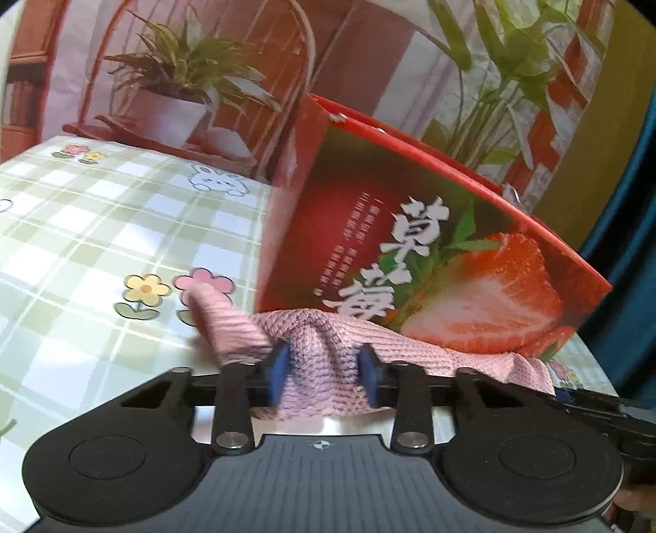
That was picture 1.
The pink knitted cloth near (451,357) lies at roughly 7.6 in from the camera.
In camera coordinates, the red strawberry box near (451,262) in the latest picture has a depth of 6.7 in.
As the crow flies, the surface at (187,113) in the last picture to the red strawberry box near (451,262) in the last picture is 19.0 in.
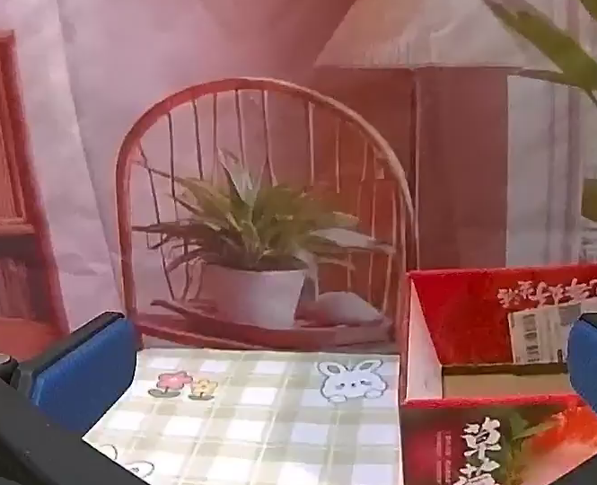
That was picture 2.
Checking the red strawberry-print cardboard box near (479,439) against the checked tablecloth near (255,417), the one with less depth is the red strawberry-print cardboard box.
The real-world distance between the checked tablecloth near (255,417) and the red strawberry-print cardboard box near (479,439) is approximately 11.2 in.
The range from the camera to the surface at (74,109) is 36.6 in.
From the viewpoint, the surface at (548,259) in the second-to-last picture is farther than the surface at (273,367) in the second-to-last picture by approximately 2.8 in.
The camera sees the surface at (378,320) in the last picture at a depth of 35.1 in.
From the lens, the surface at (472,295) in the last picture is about 27.4 in away.
